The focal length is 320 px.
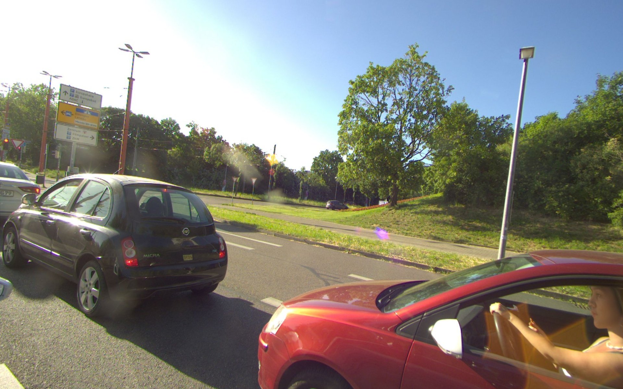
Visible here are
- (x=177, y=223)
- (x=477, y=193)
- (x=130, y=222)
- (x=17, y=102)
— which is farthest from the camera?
(x=17, y=102)

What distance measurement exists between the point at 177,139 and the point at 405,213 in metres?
63.5

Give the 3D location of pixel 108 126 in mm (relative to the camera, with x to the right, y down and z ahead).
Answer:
(-40387, -14654, 63357)

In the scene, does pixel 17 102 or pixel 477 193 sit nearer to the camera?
pixel 477 193

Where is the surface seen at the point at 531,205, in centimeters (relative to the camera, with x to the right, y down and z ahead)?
(1217, 12, 1780)

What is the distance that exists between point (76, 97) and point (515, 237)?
26.2 m

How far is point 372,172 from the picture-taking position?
22.7 meters

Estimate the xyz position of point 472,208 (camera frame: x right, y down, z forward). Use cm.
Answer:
(1005, 34, 2016)

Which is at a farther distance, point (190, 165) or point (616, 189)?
point (190, 165)

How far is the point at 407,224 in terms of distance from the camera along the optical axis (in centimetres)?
1991

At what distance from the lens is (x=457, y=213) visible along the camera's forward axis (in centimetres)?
1995

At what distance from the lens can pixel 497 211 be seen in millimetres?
18994

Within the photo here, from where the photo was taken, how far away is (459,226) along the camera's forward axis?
59.4 feet

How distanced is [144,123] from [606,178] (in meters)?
70.7

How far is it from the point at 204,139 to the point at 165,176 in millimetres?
11825

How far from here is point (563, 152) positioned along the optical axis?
63.0 ft

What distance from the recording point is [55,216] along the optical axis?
4.12 m

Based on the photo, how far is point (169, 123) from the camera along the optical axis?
72.7m

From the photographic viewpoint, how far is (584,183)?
54.7ft

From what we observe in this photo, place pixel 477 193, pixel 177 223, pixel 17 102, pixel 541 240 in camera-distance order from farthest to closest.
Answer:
1. pixel 17 102
2. pixel 477 193
3. pixel 541 240
4. pixel 177 223

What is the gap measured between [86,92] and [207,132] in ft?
191

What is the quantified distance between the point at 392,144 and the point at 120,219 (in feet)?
66.4

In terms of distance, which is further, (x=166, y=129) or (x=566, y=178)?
(x=166, y=129)
